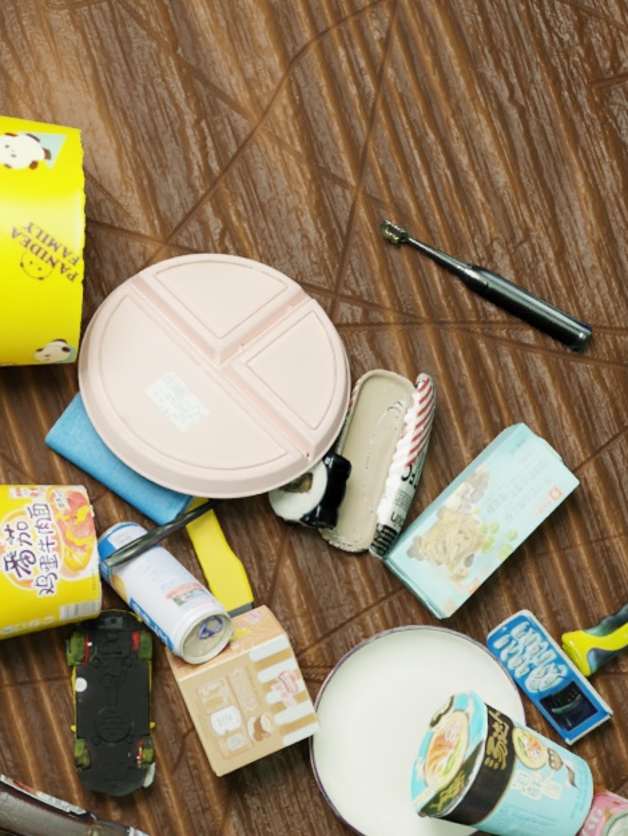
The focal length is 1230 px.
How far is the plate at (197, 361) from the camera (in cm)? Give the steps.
Endpoints: (78, 376), (351, 376)
Real span ≈ 22.7 cm
Span in pixels = 351 − 78 = 273 px
Distance from the camera = focal length × real span ÷ span in pixels = 1230 × 22.7 ÷ 273 = 102.3 cm
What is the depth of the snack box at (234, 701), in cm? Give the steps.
Endpoints: (232, 617), (289, 746)
Real span ≈ 11.7 cm
Span in pixels = √((289 − 232)² + (746 − 617)²) = 141 px
Distance from the camera = focal length × real span ÷ span in pixels = 1230 × 11.7 ÷ 141 = 102.1 cm
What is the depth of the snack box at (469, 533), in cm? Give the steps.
Endpoints: (410, 590), (553, 448)
Real span ≈ 17.7 cm
Span in pixels = √((553 − 410)² + (590 − 448)²) = 202 px
Distance from the camera = focal length × real span ÷ span in pixels = 1230 × 17.7 ÷ 202 = 107.8 cm
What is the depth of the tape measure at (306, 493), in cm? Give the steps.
Endpoints: (331, 450), (308, 528)
Real span ≈ 6.9 cm
Span in pixels = √((331 − 308)² + (528 − 450)²) = 81 px
Distance from the camera = focal length × real span ÷ span in pixels = 1230 × 6.9 ÷ 81 = 104.8 cm
